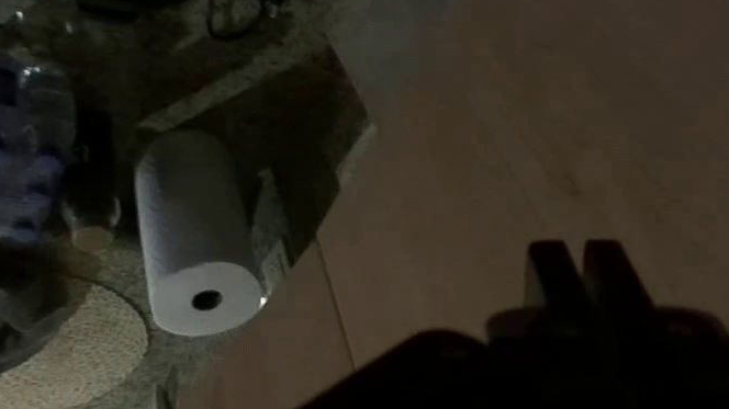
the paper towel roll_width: 14.5 cm
